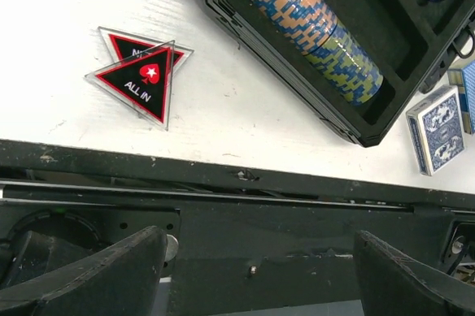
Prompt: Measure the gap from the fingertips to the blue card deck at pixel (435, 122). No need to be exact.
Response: 35 centimetres.

